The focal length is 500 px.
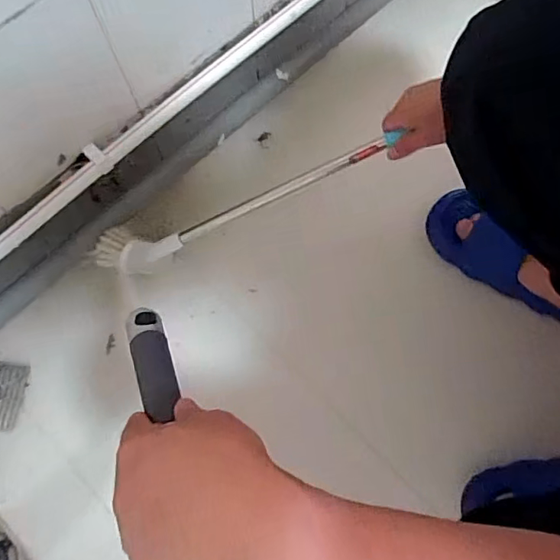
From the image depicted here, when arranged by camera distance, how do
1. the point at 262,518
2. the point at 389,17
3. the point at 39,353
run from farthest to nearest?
1. the point at 389,17
2. the point at 39,353
3. the point at 262,518

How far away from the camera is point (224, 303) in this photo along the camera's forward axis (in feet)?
2.51

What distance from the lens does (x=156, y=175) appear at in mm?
692

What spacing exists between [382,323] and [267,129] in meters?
0.37

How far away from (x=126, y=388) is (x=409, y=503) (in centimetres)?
41.9

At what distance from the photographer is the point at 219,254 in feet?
2.52

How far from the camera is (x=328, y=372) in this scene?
2.468 feet

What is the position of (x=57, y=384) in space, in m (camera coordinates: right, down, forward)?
(-0.314, 0.149, 0.727)

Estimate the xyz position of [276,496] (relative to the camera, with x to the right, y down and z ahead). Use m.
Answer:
(-0.001, 0.105, 0.245)

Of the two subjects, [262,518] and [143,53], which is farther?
[143,53]

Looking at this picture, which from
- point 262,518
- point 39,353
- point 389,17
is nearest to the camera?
point 262,518

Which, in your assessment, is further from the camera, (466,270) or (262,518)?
(466,270)

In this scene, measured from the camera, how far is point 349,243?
0.79m

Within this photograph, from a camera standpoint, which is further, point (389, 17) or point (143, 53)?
point (389, 17)

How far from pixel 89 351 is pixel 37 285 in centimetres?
12.9

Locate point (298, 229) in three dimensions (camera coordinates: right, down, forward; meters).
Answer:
(0.030, -0.079, 0.788)

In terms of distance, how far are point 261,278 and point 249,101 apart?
0.857 feet

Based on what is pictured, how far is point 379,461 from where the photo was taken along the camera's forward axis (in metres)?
0.69

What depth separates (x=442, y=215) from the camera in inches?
29.59

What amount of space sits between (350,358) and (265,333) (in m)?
0.13

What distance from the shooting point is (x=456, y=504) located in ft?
2.08

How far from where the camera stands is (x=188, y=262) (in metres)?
0.76

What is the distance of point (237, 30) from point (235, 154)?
0.19 meters
